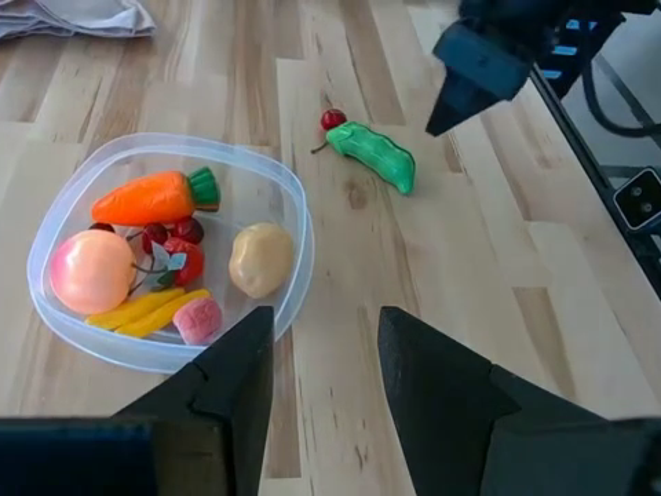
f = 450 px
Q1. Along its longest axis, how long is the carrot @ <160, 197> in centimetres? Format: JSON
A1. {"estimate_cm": 8.9}

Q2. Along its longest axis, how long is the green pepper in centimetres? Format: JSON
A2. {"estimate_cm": 8.8}

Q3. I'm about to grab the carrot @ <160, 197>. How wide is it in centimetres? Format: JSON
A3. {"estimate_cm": 3.5}

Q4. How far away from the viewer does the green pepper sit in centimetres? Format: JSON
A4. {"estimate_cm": 41.4}

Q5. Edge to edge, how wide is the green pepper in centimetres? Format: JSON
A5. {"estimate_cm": 3.2}

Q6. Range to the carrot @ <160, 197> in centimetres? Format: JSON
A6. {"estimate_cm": 31.8}

